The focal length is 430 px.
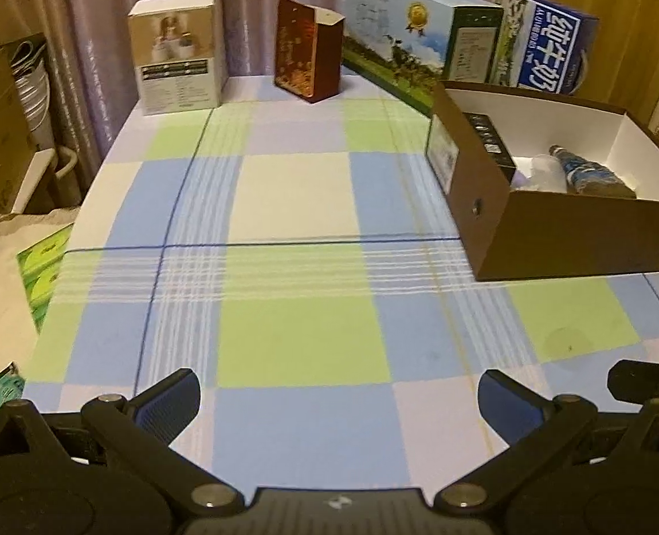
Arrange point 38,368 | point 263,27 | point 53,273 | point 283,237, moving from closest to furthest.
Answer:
point 38,368
point 283,237
point 53,273
point 263,27

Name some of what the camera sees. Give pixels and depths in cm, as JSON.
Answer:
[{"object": "counter", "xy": [294, 203], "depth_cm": 50.4}]

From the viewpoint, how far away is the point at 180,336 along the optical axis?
0.371m

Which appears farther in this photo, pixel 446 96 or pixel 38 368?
pixel 446 96

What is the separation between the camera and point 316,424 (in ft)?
1.055

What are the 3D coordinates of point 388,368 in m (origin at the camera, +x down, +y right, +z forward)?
(0.087, 0.051, 0.359)

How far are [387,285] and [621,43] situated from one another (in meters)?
0.881

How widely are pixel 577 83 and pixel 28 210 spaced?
1421mm

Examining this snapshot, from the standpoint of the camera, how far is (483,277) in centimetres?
42.8

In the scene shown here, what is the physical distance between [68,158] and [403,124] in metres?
1.443

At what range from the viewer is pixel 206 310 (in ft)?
1.293

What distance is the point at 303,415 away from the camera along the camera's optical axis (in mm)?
327

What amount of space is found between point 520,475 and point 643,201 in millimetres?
430

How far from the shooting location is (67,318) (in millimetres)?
373

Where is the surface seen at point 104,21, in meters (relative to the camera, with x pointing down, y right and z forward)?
(-0.898, -0.829, 1.212)

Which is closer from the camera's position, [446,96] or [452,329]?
[452,329]

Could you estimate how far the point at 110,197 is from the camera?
0.499 metres

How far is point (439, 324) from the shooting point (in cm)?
39.4
